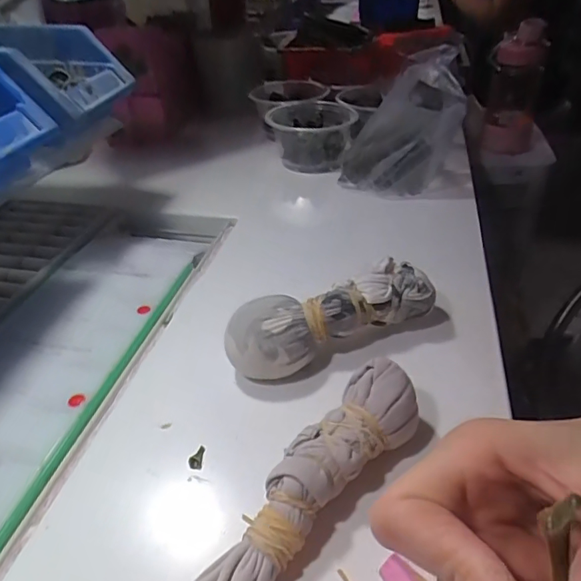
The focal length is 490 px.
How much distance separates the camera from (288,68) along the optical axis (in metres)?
0.889

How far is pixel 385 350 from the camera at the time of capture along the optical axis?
0.361 meters

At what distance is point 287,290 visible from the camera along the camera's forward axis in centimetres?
71.8

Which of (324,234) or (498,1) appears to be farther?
(498,1)

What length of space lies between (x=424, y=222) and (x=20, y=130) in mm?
437

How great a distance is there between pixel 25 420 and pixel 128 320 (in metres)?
0.106

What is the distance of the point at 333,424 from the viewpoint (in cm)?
26.7

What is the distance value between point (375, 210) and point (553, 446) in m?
0.456

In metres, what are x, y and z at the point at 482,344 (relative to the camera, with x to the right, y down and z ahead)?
(0.142, 0.040, 0.362)

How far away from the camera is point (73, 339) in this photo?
1.205 ft

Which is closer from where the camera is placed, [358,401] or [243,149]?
[358,401]

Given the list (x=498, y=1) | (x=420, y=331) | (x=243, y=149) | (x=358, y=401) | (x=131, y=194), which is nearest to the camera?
(x=358, y=401)

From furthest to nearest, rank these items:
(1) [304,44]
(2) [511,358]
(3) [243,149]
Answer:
(2) [511,358], (1) [304,44], (3) [243,149]

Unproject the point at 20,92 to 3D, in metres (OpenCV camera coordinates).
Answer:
(-0.193, -0.142, 0.350)

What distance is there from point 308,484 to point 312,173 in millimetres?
456

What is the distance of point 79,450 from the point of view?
29.9cm

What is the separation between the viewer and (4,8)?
591 millimetres

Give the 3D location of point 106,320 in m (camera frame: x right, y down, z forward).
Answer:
(-0.144, 0.023, 0.383)

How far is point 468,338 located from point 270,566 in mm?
223

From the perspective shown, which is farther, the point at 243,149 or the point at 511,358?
the point at 511,358

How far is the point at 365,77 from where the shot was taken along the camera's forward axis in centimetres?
81.4

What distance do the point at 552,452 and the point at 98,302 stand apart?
13.90 inches

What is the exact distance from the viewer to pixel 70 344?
14.27 inches
